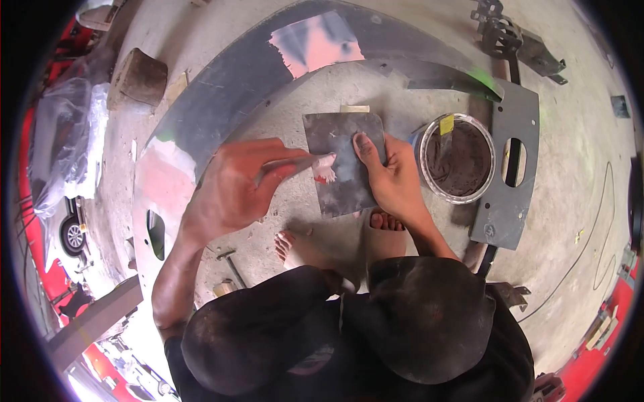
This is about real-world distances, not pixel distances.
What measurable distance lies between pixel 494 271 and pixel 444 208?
34.3 cm

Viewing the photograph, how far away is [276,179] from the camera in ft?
0.70

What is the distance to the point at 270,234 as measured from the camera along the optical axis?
25.22 inches

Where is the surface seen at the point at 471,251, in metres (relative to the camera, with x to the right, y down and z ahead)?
(0.461, 0.150, 0.536)

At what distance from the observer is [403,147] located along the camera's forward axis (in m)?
0.22

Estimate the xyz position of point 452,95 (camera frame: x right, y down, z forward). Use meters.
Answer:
(0.349, -0.309, 0.442)

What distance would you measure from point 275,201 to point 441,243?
479 millimetres

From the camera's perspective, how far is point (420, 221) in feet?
0.76

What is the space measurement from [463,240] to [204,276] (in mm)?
1031

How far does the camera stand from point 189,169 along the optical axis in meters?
0.32

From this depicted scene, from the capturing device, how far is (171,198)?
347 millimetres

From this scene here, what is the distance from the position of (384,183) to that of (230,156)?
0.523ft

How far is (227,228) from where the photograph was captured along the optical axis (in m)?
0.19

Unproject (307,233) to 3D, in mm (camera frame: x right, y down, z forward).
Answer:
(-60, 83, 603)

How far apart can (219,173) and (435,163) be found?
51.1 cm

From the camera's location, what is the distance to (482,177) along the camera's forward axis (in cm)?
33.7

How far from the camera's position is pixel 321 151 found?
0.26 metres

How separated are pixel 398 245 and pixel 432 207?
14.8 cm
